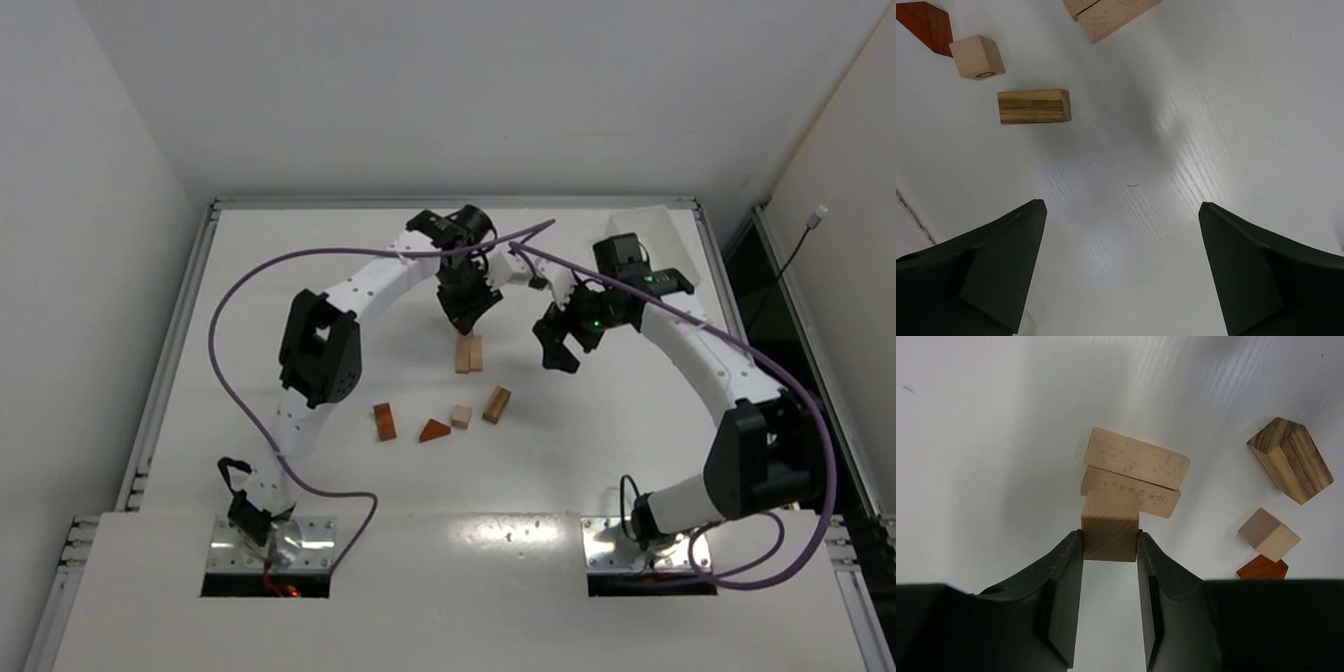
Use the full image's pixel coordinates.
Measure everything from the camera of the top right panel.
> How far is the striped brown brick located at column 1033, row 107 in front of your fingers, counting only the gripper's forward direction? Report lengths in centimeters. No need to be exact. Tell me briefly.
Estimated 13 centimeters.
> For this frame, decide whether the end effector is aligned with the striped brown brick located at column 1033, row 107 to within 3 centimeters. (Y/N)
N
> Is the tool tip closer to the reddish wedge located at column 927, row 24 or the tan cube located at column 978, row 57? Tell me briefly.
The tan cube.
